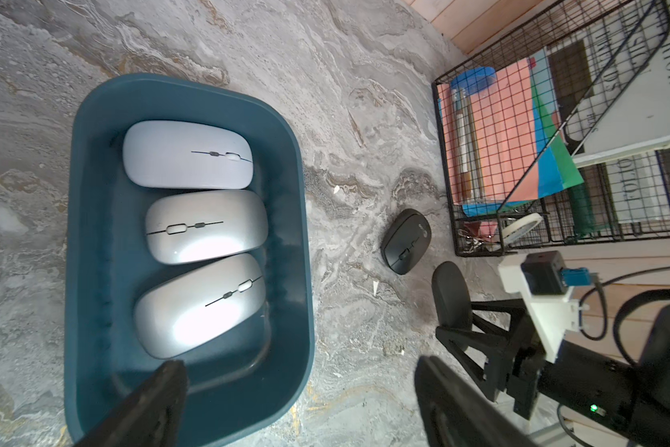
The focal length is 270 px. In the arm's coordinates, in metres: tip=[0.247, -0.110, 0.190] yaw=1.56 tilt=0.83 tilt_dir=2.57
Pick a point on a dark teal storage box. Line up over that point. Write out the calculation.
Dark teal storage box: pixel (298, 168)
Where the gripper would land: (207, 313)
Error right in the picture: about 0.064 m
Error up in the picture: about 0.119 m
Picture right, in the arm's axes = (cos(yaw), sin(yaw)) = (cos(1.56), sin(1.56)) = (0.011, 1.000)
Picture up, in the arm's axes = (-sin(yaw), cos(yaw)) = (-1.000, 0.011)
Move = error right * picture right + error up * picture up = 0.064 * (0.011, 1.000) + 0.119 * (-1.000, 0.011) = (-0.118, 0.065) m
Goal = tip + move = (0.247, -0.110) + (-0.118, 0.065) = (0.129, -0.045) m
Distance to move = sqrt((-0.118)^2 + 0.065^2) = 0.135 m
Lined up already (within 0.02 m)? 0.135 >= 0.02, so no
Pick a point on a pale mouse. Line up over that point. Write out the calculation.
Pale mouse: pixel (187, 156)
Where the gripper would land: (207, 313)
Error right in the picture: about -0.025 m
Error up in the picture: about 0.126 m
Picture right, in the arm's axes = (cos(yaw), sin(yaw)) = (cos(1.56), sin(1.56)) = (0.011, 1.000)
Picture up, in the arm's axes = (-sin(yaw), cos(yaw)) = (-1.000, 0.011)
Move = error right * picture right + error up * picture up = -0.025 * (0.011, 1.000) + 0.126 * (-1.000, 0.011) = (-0.126, -0.024) m
Goal = tip + move = (0.247, -0.110) + (-0.126, -0.024) = (0.121, -0.134) m
Distance to move = sqrt((-0.126)^2 + (-0.024)^2) = 0.128 m
Lined up already (within 0.02 m)? 0.128 >= 0.02, so no
